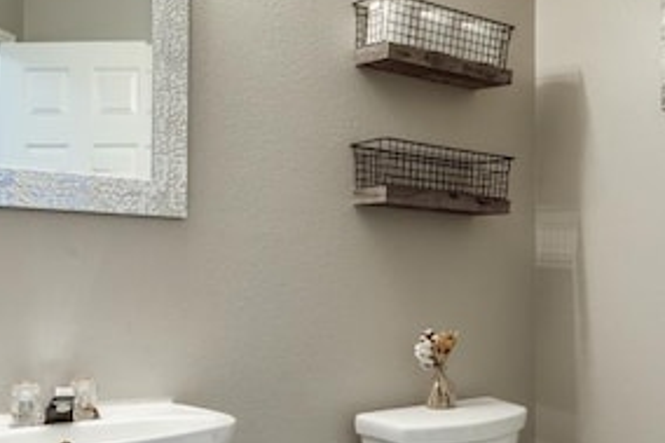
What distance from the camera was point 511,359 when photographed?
2.07 meters

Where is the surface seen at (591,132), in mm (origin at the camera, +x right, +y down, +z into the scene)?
(713, -240, 2006)

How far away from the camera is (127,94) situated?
1567 millimetres

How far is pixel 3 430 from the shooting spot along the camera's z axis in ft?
4.34

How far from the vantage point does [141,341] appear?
1.54 metres

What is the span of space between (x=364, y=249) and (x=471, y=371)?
485 mm

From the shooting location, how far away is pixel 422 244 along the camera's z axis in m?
1.94

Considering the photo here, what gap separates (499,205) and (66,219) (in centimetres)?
106

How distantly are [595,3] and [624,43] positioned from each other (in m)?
0.16

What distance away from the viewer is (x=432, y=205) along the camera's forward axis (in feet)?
5.97

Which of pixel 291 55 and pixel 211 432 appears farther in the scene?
pixel 291 55

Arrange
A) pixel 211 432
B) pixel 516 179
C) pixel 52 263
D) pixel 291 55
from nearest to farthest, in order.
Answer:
pixel 211 432 → pixel 52 263 → pixel 291 55 → pixel 516 179

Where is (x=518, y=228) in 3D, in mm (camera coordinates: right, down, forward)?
(544, 24, 2117)

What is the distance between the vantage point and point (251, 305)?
5.50ft

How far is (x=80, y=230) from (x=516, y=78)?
130cm

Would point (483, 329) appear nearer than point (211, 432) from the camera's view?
No

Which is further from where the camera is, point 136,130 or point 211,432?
point 136,130

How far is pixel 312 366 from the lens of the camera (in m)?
1.75

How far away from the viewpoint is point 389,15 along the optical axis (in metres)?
1.83

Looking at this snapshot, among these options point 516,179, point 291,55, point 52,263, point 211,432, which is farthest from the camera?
point 516,179

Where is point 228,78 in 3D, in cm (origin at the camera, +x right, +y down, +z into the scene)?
(-23, -31, 169)

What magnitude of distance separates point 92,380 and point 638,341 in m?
1.31

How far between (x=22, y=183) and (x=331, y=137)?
0.71 meters
